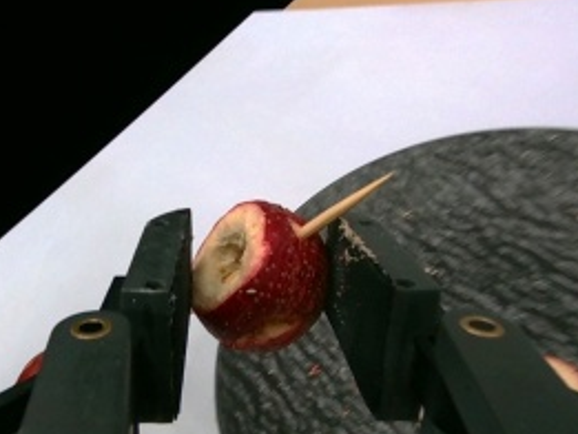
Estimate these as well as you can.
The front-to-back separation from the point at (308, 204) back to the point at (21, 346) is 5.6 centimetres.
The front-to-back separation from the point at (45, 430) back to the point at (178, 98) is 44.5 centimetres.
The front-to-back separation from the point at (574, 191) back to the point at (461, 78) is 10.8 centimetres.
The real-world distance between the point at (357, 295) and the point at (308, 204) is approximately 17.2 centimetres.
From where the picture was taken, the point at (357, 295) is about 8.8 centimetres away.
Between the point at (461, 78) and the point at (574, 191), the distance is 13.3 centimetres.
